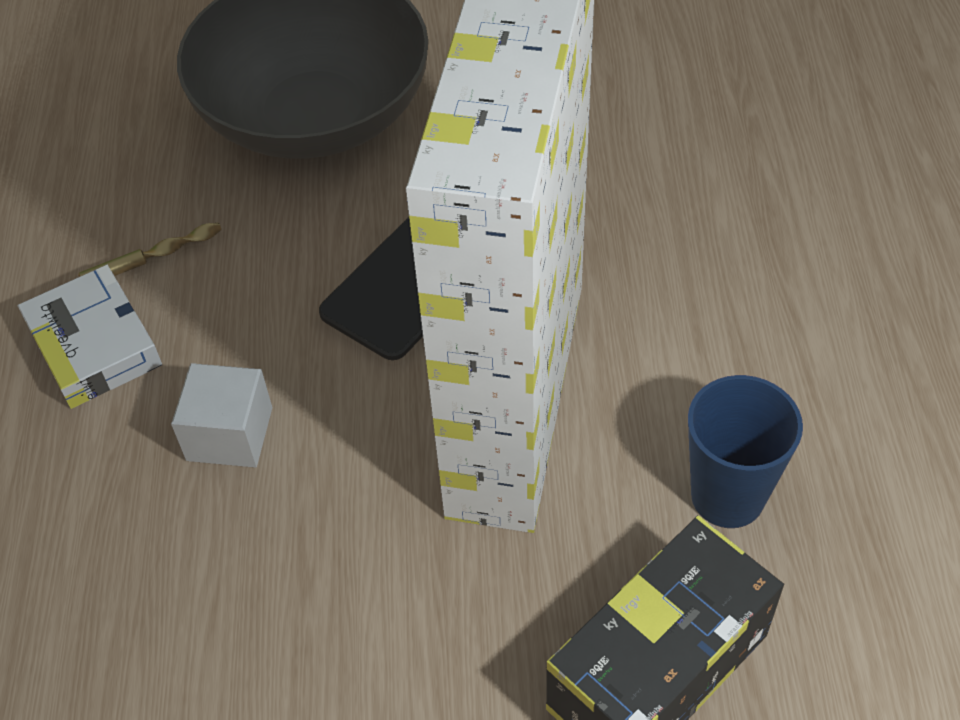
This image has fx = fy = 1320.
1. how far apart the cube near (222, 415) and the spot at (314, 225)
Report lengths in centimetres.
21.6 centimeters.
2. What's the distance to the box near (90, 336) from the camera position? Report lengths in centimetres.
93.3 centimeters.
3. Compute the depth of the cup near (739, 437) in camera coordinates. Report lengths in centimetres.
85.4 centimeters.
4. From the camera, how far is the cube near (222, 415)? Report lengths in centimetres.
86.1 centimeters.
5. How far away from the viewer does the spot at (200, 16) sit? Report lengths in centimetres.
107.3 centimeters.
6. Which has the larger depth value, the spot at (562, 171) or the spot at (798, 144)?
The spot at (798, 144).
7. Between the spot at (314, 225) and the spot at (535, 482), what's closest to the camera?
The spot at (535, 482).
